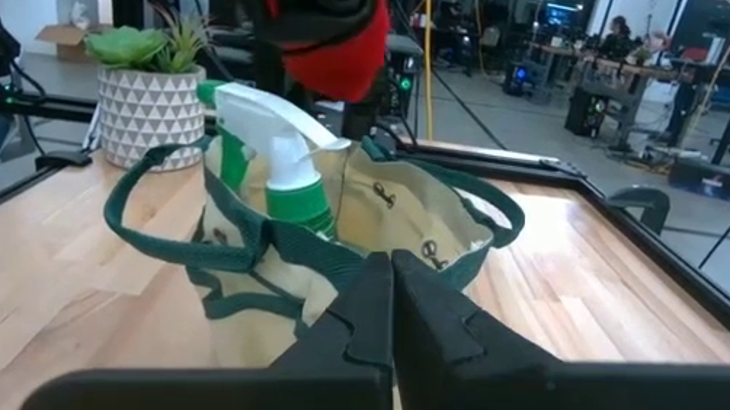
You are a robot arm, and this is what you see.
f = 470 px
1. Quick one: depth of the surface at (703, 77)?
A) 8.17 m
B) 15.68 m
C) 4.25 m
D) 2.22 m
C
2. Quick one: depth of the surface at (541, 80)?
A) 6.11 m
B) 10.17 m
A
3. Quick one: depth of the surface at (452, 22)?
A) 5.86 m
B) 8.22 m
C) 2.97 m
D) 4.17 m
A
